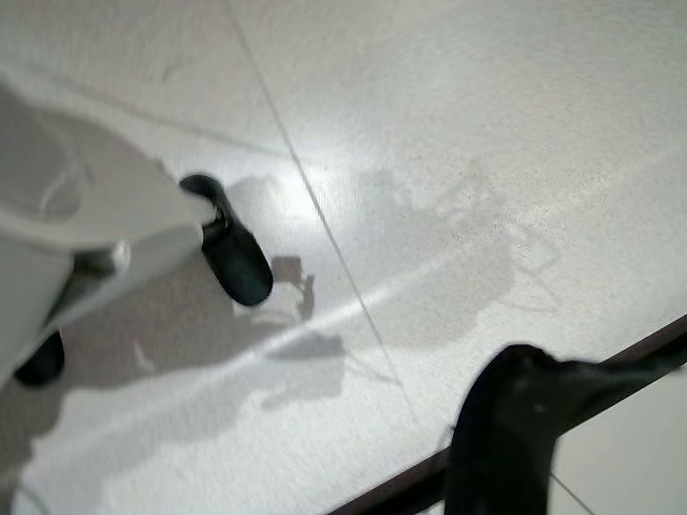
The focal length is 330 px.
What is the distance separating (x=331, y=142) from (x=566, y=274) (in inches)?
8.21

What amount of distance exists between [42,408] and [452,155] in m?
0.356

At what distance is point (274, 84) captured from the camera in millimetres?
257

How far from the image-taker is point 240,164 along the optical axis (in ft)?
0.834

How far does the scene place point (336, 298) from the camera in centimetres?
25.8

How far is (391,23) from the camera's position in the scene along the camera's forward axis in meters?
0.261

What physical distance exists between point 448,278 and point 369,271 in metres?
0.061

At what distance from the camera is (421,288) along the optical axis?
10.27 inches

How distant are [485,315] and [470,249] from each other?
53mm

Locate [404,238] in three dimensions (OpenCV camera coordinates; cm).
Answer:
(6.5, 0.1, 25.9)

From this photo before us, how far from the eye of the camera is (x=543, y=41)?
266mm

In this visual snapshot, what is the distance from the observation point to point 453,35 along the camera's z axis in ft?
0.864

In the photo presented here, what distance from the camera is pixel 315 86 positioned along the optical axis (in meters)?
0.258

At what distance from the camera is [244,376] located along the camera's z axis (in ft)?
0.843

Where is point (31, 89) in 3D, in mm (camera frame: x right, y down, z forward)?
(-201, -104, 242)

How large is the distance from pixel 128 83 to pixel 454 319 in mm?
299

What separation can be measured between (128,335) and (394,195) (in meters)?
0.224

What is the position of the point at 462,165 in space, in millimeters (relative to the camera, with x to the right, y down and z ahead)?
(109, -56, 262)
